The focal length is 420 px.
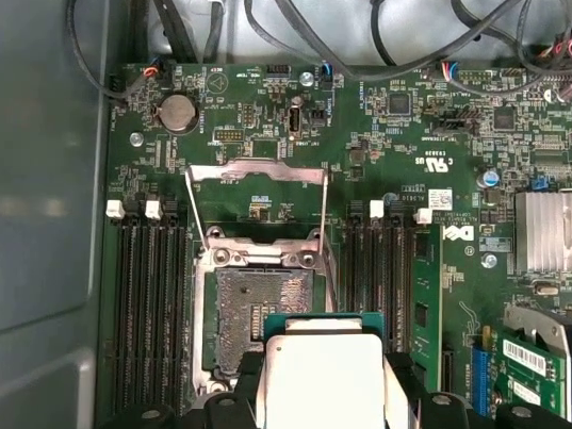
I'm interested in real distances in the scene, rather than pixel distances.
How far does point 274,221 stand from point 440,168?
9.6 cm

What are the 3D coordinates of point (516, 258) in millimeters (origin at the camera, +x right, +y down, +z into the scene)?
(125, 24, 224)

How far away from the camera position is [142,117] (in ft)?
0.784

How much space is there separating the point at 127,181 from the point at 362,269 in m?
0.138

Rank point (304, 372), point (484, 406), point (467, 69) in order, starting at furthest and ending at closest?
1. point (467, 69)
2. point (484, 406)
3. point (304, 372)

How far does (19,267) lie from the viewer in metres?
0.174

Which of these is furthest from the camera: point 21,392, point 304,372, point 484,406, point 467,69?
point 467,69

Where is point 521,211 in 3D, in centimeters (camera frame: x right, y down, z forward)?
(12.5, -0.2, 21.9)

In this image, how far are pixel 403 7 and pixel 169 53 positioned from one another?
143mm

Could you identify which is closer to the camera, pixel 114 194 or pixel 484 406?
pixel 484 406

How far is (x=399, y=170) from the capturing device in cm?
23.0

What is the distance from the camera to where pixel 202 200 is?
0.770 feet

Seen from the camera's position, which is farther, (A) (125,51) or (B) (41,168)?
(A) (125,51)

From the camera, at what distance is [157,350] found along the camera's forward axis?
230 mm

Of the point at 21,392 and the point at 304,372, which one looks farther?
the point at 21,392

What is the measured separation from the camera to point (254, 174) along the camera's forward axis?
0.763ft

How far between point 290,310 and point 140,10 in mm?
200

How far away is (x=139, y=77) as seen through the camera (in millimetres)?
220

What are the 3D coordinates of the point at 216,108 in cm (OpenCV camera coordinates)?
(-3.9, -6.0, 23.7)

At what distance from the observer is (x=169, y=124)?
0.761ft

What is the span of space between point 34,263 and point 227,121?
0.384 ft

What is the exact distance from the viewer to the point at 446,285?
0.741 ft

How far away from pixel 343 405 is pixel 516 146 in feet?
0.549
